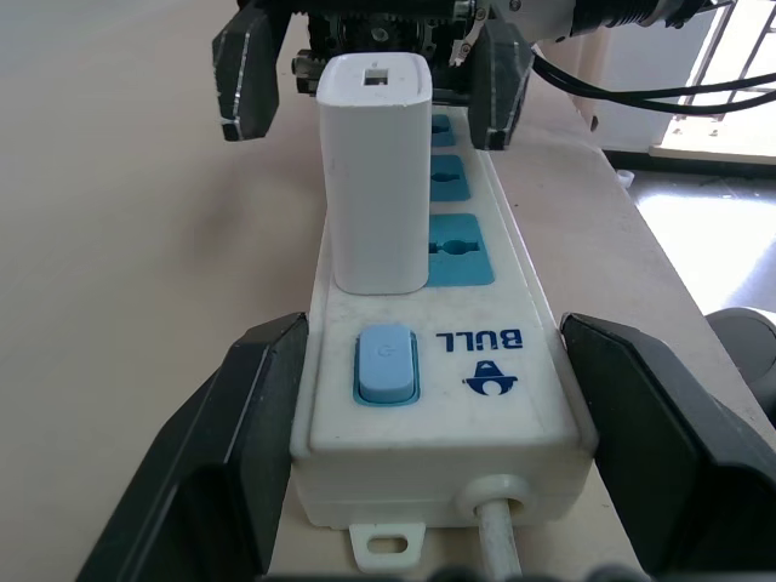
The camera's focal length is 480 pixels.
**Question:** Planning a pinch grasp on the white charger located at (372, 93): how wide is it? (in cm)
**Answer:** 2.2 cm

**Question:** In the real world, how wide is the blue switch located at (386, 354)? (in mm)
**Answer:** 12 mm

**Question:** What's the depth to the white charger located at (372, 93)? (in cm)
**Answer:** 9.4 cm

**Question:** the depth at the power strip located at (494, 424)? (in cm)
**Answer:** 8.8 cm

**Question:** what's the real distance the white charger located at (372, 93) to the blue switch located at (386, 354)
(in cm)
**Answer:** 5.2 cm

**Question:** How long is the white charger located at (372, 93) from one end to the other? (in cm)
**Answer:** 5.6 cm

